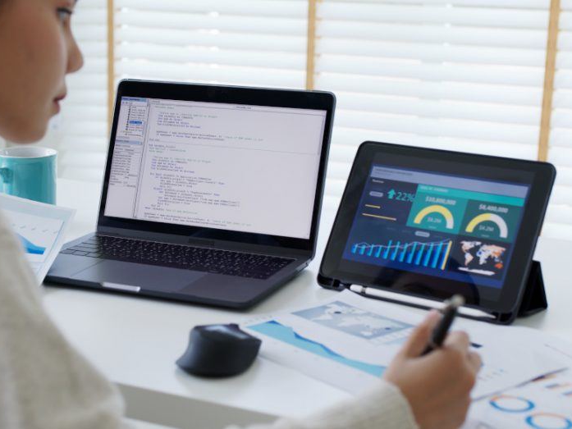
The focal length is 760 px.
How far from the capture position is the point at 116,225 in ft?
4.47

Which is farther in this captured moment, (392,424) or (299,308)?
(299,308)

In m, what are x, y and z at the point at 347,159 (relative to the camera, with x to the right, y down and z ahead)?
(0.22, -0.20, 2.71)

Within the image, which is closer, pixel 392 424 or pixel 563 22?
pixel 392 424

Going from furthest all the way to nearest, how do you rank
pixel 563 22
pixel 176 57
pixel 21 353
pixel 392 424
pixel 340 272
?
pixel 176 57 → pixel 563 22 → pixel 340 272 → pixel 392 424 → pixel 21 353

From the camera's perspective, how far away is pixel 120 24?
300 centimetres

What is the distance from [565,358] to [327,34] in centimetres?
197

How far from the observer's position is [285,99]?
130cm

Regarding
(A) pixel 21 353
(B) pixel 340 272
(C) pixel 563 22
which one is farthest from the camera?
(C) pixel 563 22

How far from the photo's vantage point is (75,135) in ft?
10.3

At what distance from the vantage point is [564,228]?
2.52 meters

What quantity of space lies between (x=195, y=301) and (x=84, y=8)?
7.48 feet

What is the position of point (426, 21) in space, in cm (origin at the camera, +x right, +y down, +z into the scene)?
(48, -66, 258)

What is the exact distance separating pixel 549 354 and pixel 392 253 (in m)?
0.28

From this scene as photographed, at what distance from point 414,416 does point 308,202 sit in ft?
1.88

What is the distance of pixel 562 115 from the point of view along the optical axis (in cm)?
248

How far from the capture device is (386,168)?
116 cm

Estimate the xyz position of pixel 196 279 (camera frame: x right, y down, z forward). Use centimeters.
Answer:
(-13, 10, 113)

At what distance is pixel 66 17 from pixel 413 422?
0.54 metres

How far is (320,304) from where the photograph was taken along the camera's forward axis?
1.06 meters

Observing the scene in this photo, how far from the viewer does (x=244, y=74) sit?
2.84 metres

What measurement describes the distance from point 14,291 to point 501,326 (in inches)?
25.9
